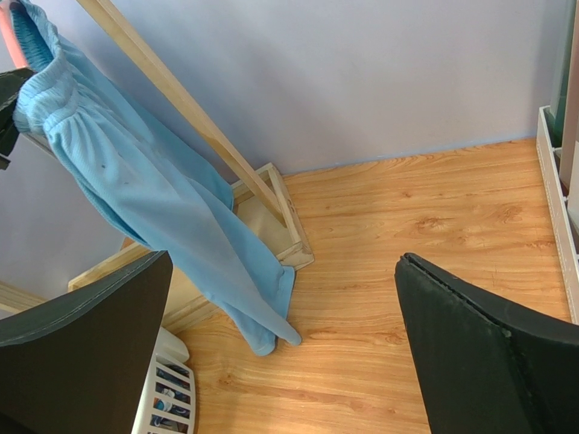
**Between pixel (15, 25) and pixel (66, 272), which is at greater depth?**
Pixel (66, 272)

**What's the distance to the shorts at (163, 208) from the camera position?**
About 409 millimetres

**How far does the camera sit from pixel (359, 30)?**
About 549 millimetres

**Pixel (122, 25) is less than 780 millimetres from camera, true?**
Yes

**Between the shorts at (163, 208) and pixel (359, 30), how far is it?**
About 373 millimetres

